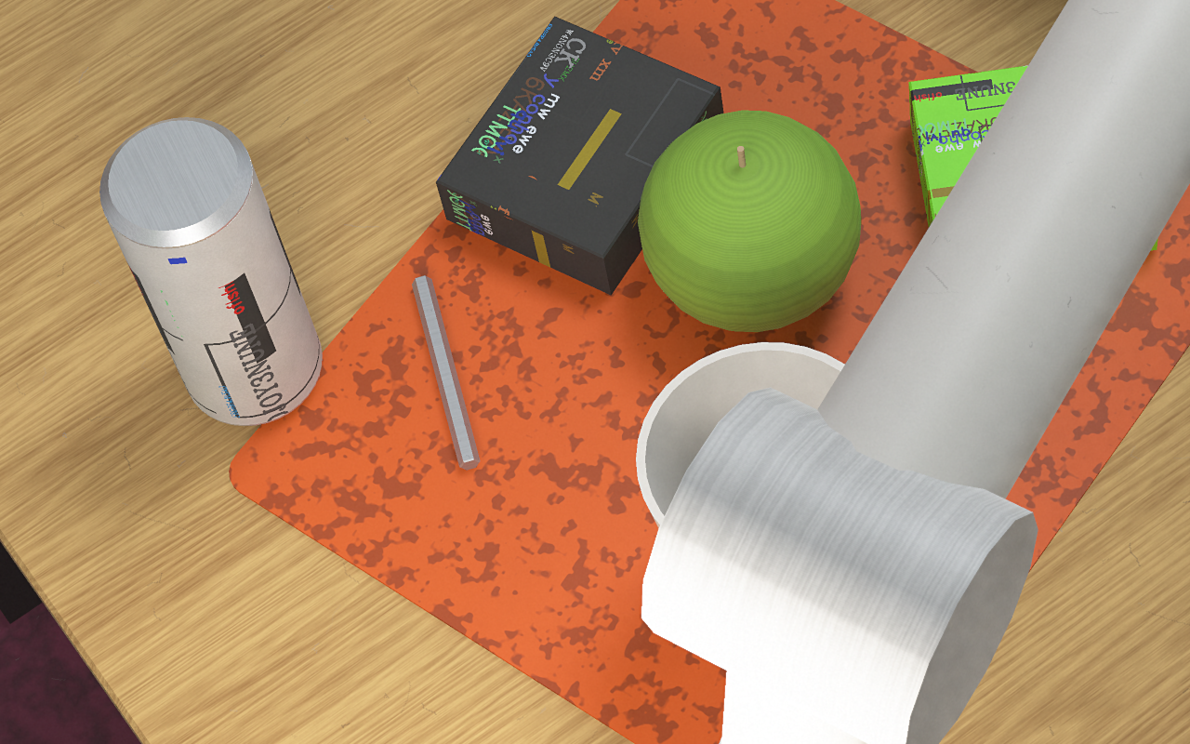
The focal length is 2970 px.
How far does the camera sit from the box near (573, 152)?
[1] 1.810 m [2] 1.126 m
[2]
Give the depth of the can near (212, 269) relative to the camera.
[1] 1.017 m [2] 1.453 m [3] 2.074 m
[1]
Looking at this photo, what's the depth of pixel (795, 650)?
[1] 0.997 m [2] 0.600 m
[2]
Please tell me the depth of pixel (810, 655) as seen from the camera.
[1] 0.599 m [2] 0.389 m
[1]
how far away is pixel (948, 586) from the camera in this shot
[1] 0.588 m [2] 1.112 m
[1]
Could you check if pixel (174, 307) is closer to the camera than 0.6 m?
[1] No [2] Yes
[1]
